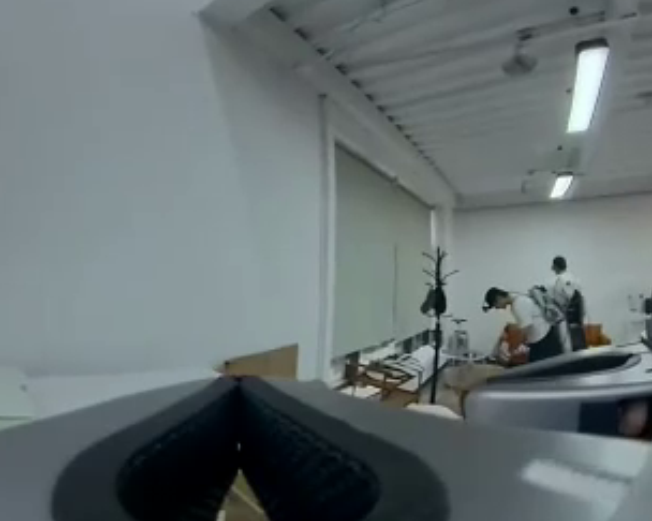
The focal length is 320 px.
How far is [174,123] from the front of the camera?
1193 mm

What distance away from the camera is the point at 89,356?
89.9cm

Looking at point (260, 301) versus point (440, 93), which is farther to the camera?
point (440, 93)

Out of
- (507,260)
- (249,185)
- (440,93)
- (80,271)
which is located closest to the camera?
(80,271)

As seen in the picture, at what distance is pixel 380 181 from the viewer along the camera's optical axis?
3.732 meters

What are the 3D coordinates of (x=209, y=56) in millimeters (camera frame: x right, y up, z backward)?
(-548, 1030, -1353)

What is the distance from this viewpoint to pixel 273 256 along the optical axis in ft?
5.799

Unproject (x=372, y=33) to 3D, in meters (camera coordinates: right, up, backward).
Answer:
(0.393, 1.548, -1.966)

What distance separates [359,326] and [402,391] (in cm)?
70.8

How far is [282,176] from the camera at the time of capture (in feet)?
6.086

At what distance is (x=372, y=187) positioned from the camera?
347.0cm

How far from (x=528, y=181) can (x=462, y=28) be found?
3.449 metres

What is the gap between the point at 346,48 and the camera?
6.965 ft

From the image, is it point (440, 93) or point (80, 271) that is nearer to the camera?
point (80, 271)

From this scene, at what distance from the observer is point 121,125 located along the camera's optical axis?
981 mm

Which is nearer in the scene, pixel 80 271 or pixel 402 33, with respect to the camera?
pixel 80 271

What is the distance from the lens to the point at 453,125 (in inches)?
130.81

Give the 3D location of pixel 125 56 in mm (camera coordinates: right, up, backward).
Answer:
(-769, 820, -965)

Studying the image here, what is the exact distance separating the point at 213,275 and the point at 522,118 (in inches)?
135.25

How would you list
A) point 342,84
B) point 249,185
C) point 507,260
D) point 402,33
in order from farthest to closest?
point 507,260
point 342,84
point 402,33
point 249,185

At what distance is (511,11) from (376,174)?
83.67 inches

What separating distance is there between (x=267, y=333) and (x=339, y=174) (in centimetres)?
168.3

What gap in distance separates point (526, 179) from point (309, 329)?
4405 millimetres
